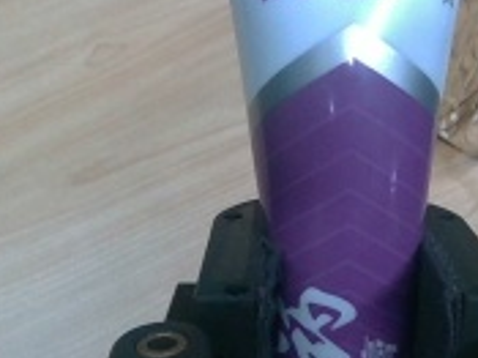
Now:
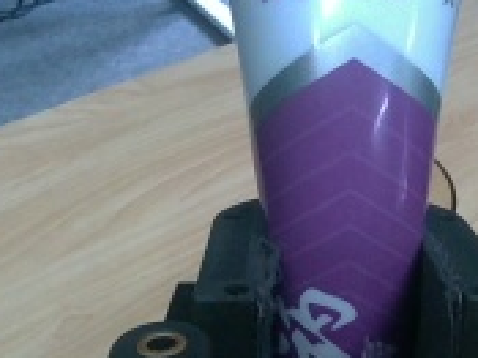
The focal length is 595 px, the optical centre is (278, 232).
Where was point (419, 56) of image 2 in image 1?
moved
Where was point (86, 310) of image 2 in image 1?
[120, 38]
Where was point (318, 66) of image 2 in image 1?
moved
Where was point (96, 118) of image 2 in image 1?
out of view
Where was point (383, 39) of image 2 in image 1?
moved
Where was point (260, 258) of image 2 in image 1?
on the gripper
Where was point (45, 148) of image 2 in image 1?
out of view
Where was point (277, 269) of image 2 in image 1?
on the gripper
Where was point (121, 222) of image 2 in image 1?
out of view
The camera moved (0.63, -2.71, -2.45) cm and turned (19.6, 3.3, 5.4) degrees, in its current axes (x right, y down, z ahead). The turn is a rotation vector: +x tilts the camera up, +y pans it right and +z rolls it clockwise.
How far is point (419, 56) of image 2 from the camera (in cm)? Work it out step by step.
In image 1: it moved, so can't triangulate
Depth: about 8.0 cm
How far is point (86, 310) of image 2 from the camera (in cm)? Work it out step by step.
In image 1: (120, 38)
Lens distortion: small
With the camera's turn undone = (120, 38) rotated by (-19.6, -3.3, -5.4) degrees = (83, 263)
Parallax in y = 263 - 310 = -47 px
Pixels from centre = 263 - 232 = 31 px
Depth = (focal length * move down - pixels from centre * move ahead) / parallax = (595 * (-2.71) - 31 * (-2.45)) / (-47) = (-1612.45 - (-75.95)) / (-47) = -1536.5 / (-47) = 32.7 cm
